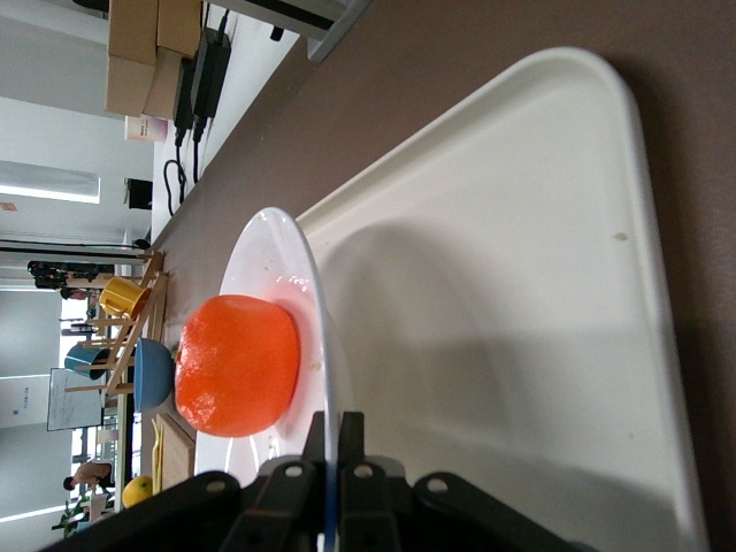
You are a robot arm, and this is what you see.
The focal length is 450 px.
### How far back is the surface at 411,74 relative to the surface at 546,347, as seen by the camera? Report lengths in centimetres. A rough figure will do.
7 cm

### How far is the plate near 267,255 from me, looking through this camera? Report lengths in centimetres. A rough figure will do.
23 cm

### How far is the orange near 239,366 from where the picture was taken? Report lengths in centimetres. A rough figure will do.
20 cm

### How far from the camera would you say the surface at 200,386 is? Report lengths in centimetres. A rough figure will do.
20 cm

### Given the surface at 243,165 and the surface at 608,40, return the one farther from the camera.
the surface at 243,165

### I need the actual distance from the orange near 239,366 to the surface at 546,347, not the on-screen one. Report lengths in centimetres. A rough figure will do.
13 cm

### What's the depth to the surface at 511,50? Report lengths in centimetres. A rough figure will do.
17 cm

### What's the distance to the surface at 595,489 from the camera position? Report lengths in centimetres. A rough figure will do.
13 cm

